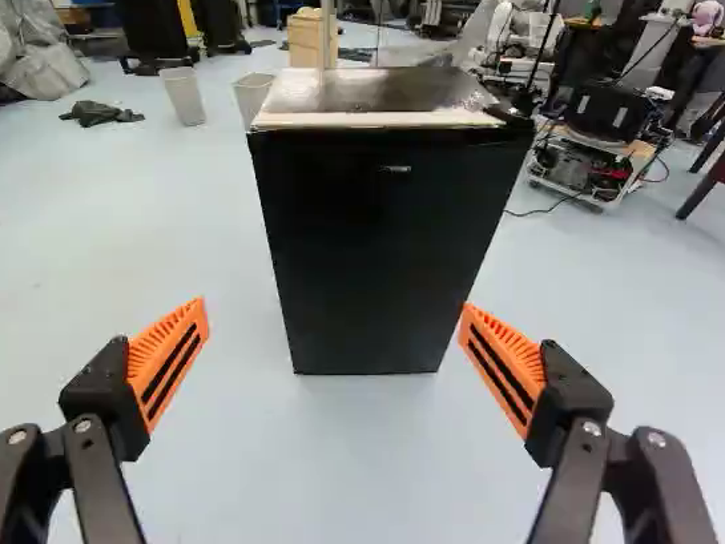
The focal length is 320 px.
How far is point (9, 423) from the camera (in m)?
0.900
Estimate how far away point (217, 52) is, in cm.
481.3
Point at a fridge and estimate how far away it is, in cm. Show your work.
Location: (371, 254)
Edges: (264, 220), (499, 220)
Apparent size = 499 - 264 = 235 px
True size ~ 46.6 cm
Distance from the camera = focal length * true size / apparent size = 320 * 46.6 / 235 = 63.5 cm
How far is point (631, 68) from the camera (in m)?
1.488
